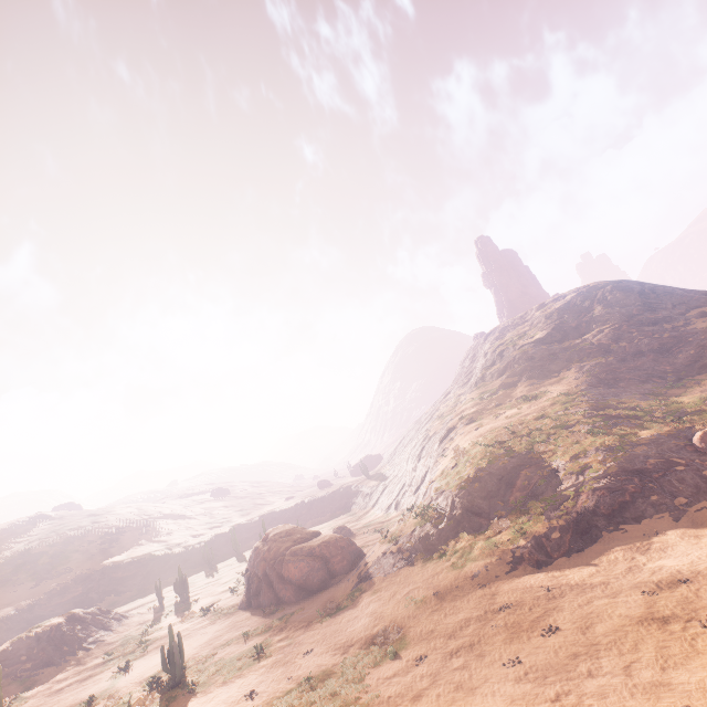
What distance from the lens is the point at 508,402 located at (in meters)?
42.2

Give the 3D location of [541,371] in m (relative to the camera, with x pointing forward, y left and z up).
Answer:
(47.19, -25.14, -2.43)

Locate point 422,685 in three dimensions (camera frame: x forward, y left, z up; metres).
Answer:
(13.19, -2.58, -12.38)

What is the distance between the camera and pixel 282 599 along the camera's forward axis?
2761 cm

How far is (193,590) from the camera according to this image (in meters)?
44.0

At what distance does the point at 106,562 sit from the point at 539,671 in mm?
72146

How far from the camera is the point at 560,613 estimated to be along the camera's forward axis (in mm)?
14547

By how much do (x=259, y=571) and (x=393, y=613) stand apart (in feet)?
50.1

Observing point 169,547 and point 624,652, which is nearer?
point 624,652

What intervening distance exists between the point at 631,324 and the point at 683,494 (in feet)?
115

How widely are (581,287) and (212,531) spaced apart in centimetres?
8498

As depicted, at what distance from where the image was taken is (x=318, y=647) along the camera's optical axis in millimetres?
18578

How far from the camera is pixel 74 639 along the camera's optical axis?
106 ft

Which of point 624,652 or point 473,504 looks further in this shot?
point 473,504

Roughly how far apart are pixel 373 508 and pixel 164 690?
38.8 m

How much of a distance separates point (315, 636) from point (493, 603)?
33.6 ft

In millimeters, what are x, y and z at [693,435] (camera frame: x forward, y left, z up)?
(23672, -22747, -5511)

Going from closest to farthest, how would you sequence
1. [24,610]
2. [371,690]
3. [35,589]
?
[371,690] < [24,610] < [35,589]

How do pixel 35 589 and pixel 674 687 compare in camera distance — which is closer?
pixel 674 687

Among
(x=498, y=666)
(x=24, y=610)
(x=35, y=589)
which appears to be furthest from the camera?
(x=35, y=589)

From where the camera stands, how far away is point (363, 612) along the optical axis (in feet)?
66.6

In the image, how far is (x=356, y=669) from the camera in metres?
15.6

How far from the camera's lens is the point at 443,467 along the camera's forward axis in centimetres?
3241
